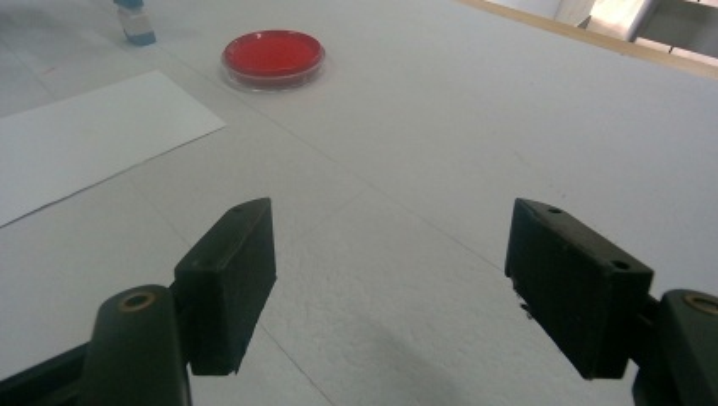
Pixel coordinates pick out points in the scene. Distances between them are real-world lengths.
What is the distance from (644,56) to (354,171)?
352mm

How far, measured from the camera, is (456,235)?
0.181m

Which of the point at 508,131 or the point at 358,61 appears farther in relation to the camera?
the point at 358,61

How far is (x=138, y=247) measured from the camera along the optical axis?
16.9 cm

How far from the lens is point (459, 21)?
1.226ft

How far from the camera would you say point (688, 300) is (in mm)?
62

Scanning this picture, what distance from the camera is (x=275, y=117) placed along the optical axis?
24.7 centimetres

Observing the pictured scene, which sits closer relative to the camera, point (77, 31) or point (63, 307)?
point (63, 307)

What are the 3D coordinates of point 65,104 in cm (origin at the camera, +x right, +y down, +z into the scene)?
(-20.1, -6.8, 25.0)

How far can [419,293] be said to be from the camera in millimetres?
159

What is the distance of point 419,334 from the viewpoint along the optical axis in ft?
0.478

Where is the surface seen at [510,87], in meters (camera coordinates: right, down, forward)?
(0.119, -0.090, 0.286)

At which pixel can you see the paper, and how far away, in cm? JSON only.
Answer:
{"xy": [83, 134], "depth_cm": 22.7}

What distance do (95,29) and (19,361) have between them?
323 mm

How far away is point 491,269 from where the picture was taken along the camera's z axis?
6.62 inches

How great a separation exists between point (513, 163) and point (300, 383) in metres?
0.171

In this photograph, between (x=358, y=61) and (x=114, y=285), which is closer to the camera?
(x=114, y=285)

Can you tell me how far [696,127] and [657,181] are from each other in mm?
83
